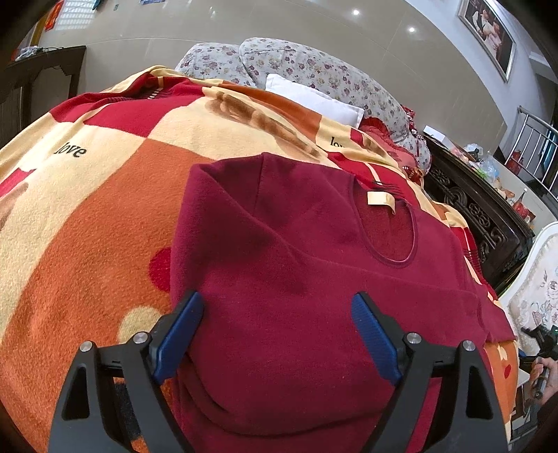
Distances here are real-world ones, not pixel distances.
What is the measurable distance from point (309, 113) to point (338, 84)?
0.479 metres

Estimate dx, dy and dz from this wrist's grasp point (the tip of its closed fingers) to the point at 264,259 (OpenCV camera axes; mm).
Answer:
(-8, -19, 10)

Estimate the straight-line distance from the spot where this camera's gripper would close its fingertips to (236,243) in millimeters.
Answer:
39

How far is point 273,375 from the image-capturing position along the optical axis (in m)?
0.097

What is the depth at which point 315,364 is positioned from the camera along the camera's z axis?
0.108 m

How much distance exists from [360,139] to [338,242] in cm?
39.8

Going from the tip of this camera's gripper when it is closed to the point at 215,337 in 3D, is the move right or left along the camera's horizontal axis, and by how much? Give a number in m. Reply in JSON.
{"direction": "left", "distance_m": 0.032}

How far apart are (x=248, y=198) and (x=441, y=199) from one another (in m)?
1.315

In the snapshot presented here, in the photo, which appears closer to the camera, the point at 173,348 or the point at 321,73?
the point at 173,348

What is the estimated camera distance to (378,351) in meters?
0.073

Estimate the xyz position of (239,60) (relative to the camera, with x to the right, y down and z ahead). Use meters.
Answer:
(-0.155, -0.702, 0.641)

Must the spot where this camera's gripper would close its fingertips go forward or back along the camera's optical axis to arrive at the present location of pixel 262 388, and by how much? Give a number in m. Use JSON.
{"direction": "back", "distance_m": 0.039}

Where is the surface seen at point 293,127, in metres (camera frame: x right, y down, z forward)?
(0.029, -0.208, 0.380)

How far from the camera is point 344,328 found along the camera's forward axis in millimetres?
131

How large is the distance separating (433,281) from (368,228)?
109mm

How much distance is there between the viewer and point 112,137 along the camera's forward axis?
0.162 m

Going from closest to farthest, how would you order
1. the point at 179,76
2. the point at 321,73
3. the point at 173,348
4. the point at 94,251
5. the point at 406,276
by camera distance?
the point at 173,348
the point at 94,251
the point at 406,276
the point at 179,76
the point at 321,73

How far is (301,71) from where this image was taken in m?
0.683

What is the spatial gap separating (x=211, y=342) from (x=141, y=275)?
60 mm

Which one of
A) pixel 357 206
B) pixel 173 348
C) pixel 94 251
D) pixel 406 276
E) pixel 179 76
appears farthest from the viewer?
pixel 179 76

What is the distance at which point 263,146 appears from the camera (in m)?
0.222

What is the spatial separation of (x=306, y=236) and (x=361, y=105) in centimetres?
88.4

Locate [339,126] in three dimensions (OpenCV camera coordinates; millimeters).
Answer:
(153, -268, 468)

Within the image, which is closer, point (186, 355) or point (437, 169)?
point (186, 355)

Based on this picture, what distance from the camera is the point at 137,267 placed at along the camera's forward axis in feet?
0.369

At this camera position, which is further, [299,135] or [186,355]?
[299,135]

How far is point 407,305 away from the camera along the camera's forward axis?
16.8 centimetres
